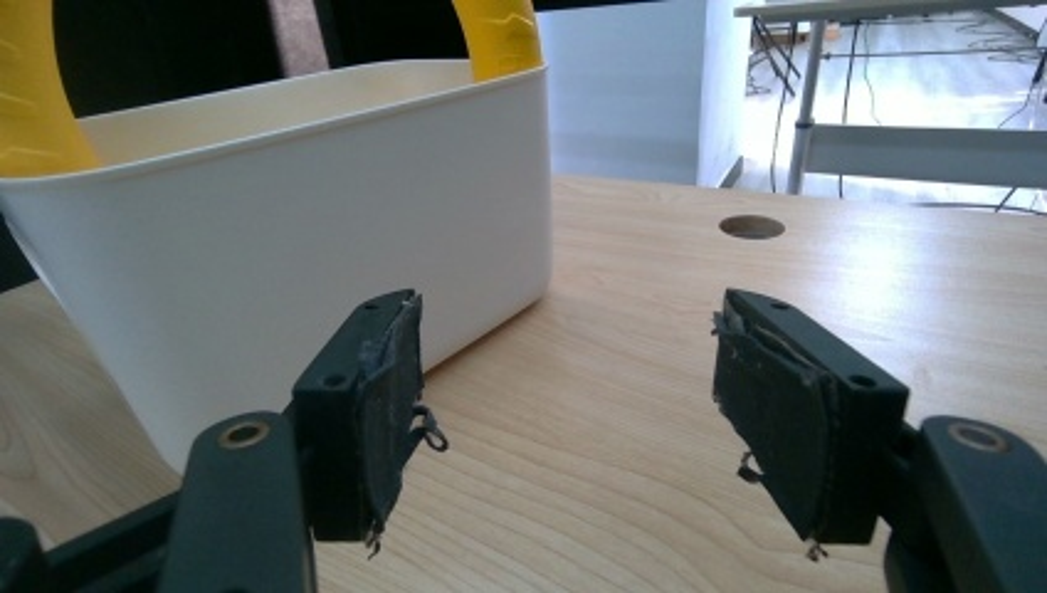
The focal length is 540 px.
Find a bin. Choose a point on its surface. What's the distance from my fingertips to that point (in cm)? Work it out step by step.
Where the fingertips would meet: at (564, 337), depth ≈ 11.2 cm
Bin: at (307, 208), depth ≈ 21.2 cm
Forward = object depth - fingertip depth = 21.2 - 11.2 = 10.0 cm
Right of the fingertips ≈ -9.4 cm
Down from the fingertips ≈ -4.4 cm
Total distance = sqrt(forward^2 + right^2 + down^2) = sqrt(10.0^2 + (-9.4)^2 + (-4.4)^2) = 14.4 cm
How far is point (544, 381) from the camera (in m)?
0.30
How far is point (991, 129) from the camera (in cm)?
131.5
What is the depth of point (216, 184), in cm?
18.4
